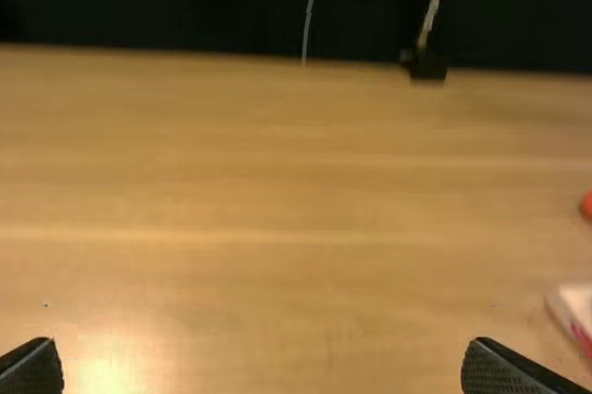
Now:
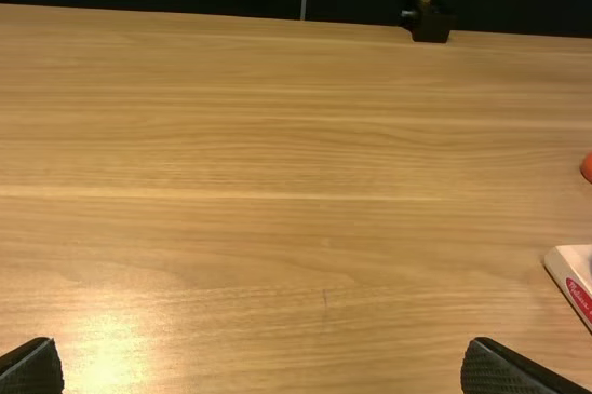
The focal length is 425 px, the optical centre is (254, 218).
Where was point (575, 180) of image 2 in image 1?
[574, 221]
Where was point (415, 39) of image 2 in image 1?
[413, 83]
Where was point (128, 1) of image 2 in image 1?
[135, 47]
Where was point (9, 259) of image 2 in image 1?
[14, 301]
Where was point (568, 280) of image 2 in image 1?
[571, 321]
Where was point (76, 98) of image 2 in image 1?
[83, 140]
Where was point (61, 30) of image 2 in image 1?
[70, 74]
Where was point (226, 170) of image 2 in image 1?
[230, 211]
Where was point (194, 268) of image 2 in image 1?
[199, 310]
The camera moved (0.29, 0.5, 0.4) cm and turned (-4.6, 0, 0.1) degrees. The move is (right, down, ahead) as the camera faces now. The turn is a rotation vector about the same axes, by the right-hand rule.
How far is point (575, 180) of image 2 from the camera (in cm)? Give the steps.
Match in image 1: (574, 221)
Lens distortion: small
Corrected for the turn = (574, 221) rotated by (4.6, 0, -0.1) degrees = (575, 186)
Disparity in y = 186 − 180 = 6 px, too small to triangulate
Depth by eye ≈ 35.4 cm
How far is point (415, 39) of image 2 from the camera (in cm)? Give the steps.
Match in image 1: (413, 83)
Lens distortion: small
Corrected for the turn = (413, 83) rotated by (4.6, 0, -0.1) degrees = (417, 44)
Disparity in y = 44 − 39 = 5 px, too small to triangulate
Depth by eye ≈ 54.4 cm
